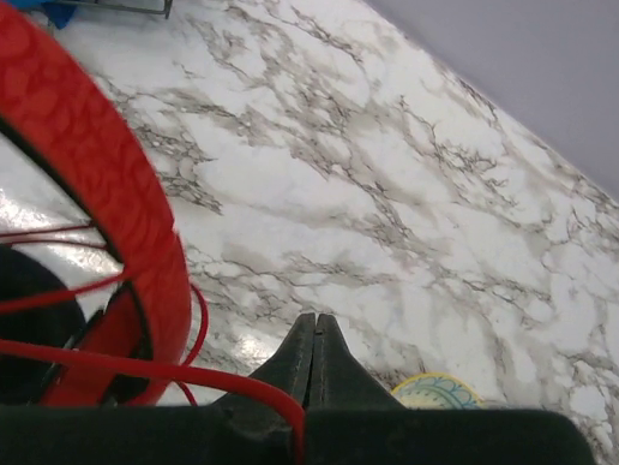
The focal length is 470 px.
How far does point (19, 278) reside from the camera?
22.0 centimetres

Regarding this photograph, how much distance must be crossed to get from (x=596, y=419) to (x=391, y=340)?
28.8 centimetres

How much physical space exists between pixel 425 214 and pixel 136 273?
17.08 inches

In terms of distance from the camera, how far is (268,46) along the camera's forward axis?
53.2cm

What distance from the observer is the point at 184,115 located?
1.596ft

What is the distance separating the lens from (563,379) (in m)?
0.54

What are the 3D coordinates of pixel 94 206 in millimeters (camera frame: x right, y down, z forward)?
(-61, -7, 137)

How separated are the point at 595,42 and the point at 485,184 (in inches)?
7.37

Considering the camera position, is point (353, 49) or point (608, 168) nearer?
point (353, 49)

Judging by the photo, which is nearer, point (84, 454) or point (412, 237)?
point (84, 454)

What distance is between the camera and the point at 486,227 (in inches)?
22.05

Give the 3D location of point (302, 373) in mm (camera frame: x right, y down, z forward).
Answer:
(-1, 26, 87)

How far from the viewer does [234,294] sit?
0.46 meters

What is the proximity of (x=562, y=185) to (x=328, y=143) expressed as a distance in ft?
1.08

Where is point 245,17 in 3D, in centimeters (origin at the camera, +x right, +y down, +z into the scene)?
(-7.1, -23.9, 53.2)

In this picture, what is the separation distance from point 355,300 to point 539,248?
25.9 centimetres

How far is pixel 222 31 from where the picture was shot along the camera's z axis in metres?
0.52

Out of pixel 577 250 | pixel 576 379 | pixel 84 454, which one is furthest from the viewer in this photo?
pixel 577 250

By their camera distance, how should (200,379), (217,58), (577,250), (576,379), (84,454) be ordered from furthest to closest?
(577,250) → (576,379) → (217,58) → (200,379) → (84,454)

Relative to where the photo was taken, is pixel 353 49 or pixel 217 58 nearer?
pixel 217 58

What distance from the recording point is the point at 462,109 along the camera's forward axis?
1.937 feet

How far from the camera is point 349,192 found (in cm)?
51.9

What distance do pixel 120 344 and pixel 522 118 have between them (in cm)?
58.8
